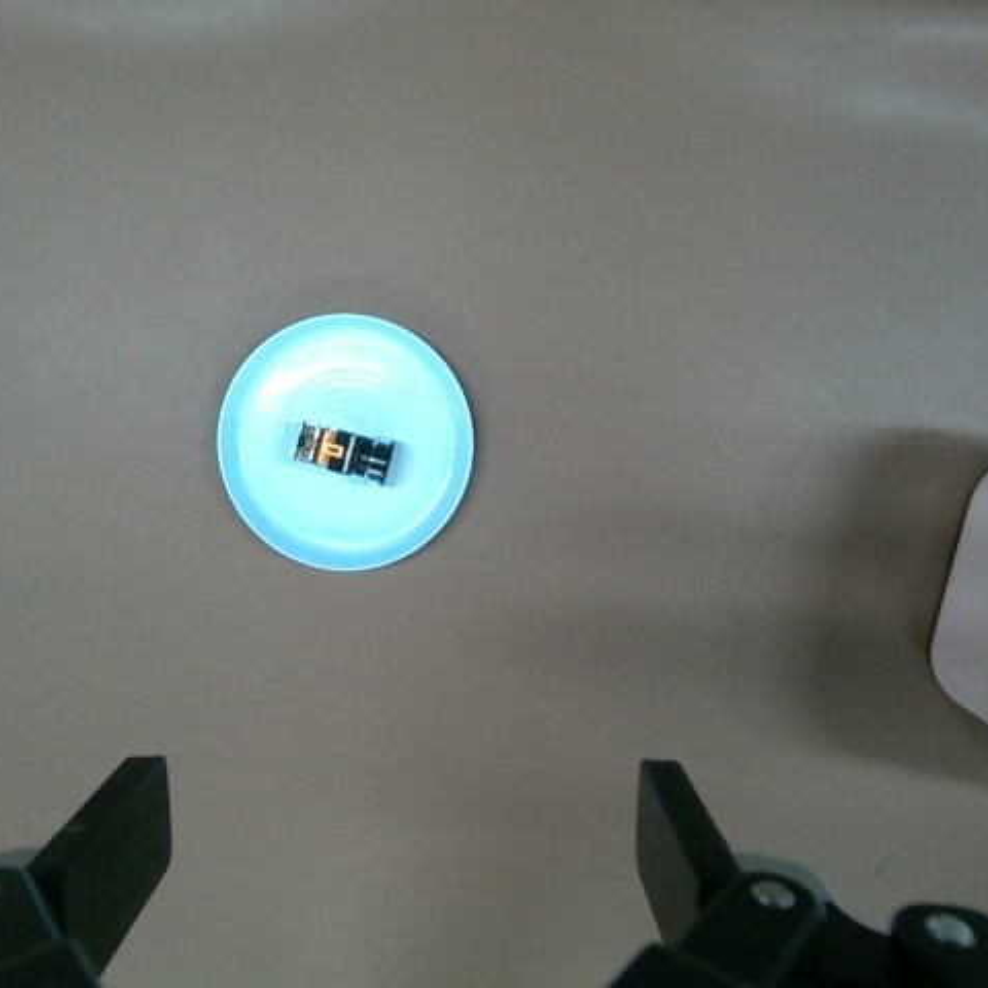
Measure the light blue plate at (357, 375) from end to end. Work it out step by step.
Real size: about 18.4 cm
Edges: (345, 315), (345, 569)
Apparent size = 569 - 315 = 254 px
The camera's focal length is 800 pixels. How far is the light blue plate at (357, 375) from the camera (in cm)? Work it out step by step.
Distance from the camera = focal length * real size / apparent size = 800 * 18.4 / 254 = 58.0 cm
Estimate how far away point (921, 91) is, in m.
0.57
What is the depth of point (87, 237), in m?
0.58
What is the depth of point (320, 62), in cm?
57.2
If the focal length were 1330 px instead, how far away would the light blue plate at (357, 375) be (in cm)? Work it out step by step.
Distance from the camera = focal length * real size / apparent size = 1330 * 18.4 / 254 = 96.3 cm
